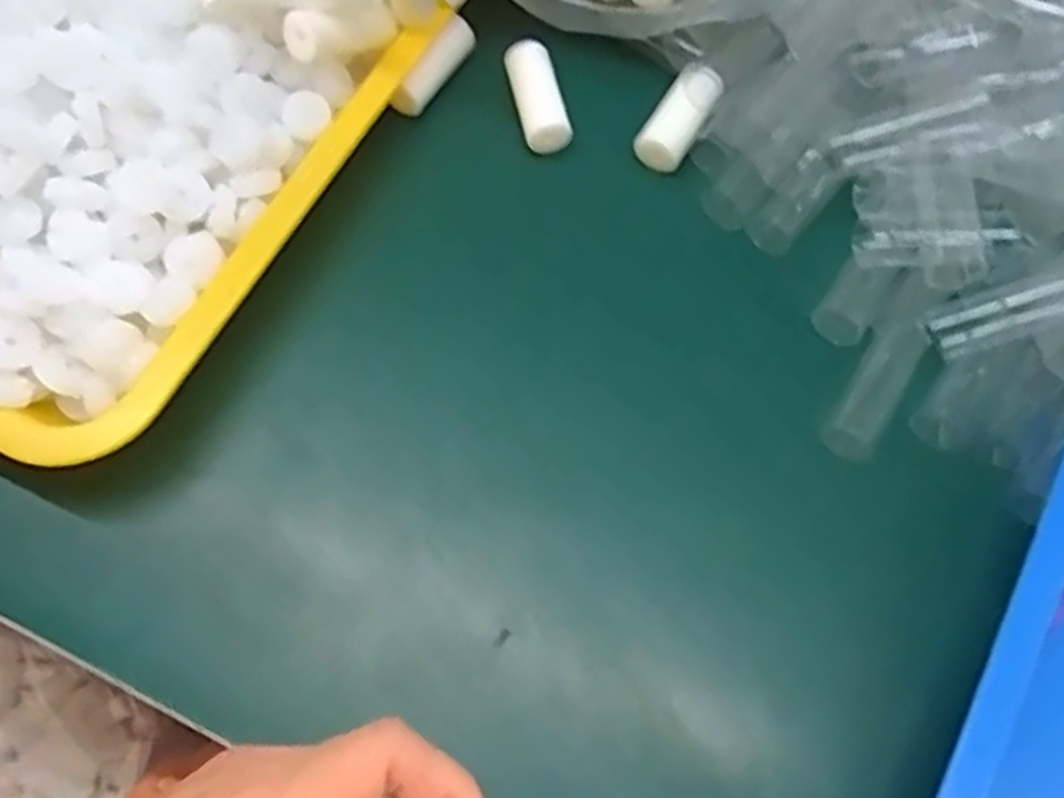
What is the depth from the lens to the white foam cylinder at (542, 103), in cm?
39.9
